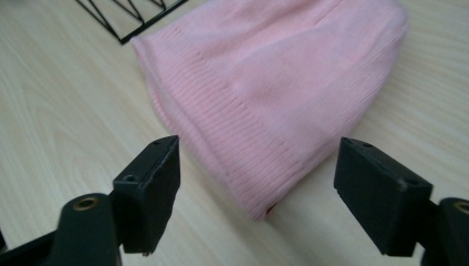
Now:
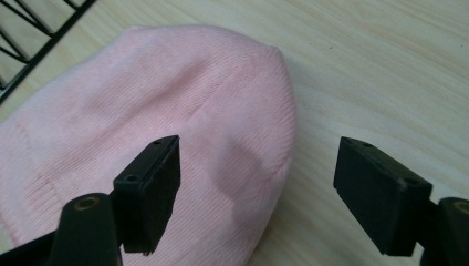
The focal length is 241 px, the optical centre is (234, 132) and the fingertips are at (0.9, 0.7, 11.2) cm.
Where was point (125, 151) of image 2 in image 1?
[261, 46]
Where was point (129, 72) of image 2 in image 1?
out of view
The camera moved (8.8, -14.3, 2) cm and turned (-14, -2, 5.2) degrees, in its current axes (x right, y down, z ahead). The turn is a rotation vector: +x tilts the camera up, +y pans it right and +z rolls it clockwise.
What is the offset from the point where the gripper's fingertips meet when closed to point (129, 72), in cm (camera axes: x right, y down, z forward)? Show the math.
Match in image 1: out of view, so can't triangulate
Estimated depth ≈ 17.8 cm
Right of the camera = (x - centre x) · depth / focal length = (129 - 234) · 17.8 / 241 = -7.8 cm
Down from the camera = (y - centre y) · depth / focal length = (72 - 132) · 17.8 / 241 = -4.4 cm
Offset = (right, down, depth) - fingertips = (-7.8, -4.4, 17.8) - (0.9, 0.7, 11.2) = (-8.7, -5.1, 6.6) cm
Between the fingers? no
